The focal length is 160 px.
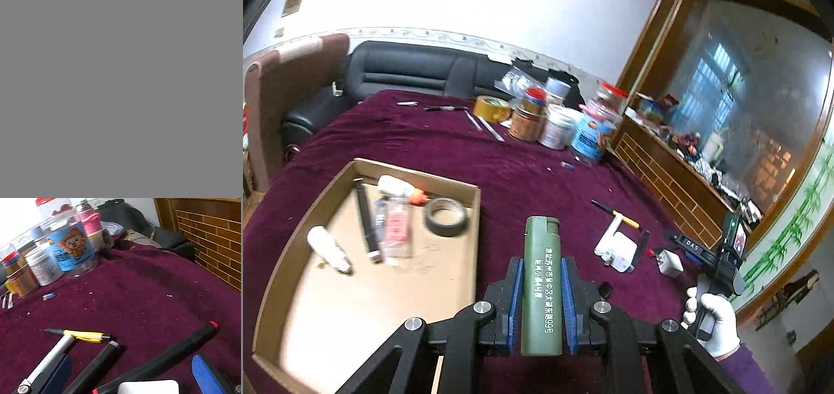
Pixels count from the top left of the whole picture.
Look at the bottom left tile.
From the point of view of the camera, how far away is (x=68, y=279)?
398 mm

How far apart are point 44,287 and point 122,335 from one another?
12.49 inches

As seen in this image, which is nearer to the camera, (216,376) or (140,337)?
(216,376)

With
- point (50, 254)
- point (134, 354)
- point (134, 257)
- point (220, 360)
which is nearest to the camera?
point (220, 360)

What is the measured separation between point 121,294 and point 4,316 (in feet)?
1.146

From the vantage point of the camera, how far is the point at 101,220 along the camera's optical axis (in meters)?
1.332

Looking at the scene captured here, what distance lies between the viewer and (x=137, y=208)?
153.5cm

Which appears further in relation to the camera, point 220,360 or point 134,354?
point 134,354

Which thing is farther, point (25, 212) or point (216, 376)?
point (25, 212)

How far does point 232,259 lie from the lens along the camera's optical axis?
2.218ft

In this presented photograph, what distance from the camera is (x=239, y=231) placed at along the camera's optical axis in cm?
55.5

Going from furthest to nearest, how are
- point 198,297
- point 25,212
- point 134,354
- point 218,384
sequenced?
point 25,212
point 198,297
point 134,354
point 218,384

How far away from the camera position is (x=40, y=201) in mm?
297

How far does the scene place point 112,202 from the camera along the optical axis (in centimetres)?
137.2

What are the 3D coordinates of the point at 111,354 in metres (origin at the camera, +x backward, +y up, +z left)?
(-0.167, -0.062, 0.010)

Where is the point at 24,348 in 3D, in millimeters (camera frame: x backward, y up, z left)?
(-236, -86, 167)

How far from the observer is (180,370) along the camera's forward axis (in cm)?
13.4

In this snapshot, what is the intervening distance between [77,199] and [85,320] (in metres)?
1.538

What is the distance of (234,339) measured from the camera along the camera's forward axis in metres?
0.130

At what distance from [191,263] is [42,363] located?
0.279 m

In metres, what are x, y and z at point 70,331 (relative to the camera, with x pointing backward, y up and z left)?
(-0.220, -0.049, 0.071)

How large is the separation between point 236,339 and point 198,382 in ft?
0.250

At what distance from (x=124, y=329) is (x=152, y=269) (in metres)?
0.124
